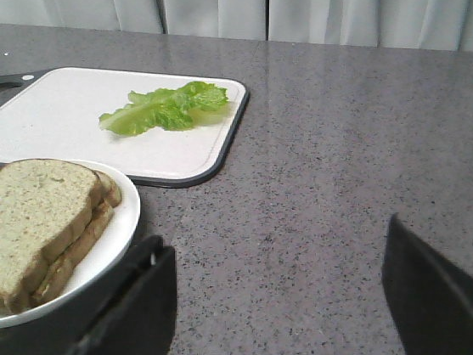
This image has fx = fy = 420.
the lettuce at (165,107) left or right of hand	left
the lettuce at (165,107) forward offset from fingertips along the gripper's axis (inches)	16
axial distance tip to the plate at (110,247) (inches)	8
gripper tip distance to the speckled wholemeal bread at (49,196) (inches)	12
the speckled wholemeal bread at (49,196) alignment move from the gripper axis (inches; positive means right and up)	(-7, -4)
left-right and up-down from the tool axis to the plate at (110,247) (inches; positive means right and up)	(-5, -5)
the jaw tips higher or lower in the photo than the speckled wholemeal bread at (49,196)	lower
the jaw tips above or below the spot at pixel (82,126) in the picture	below
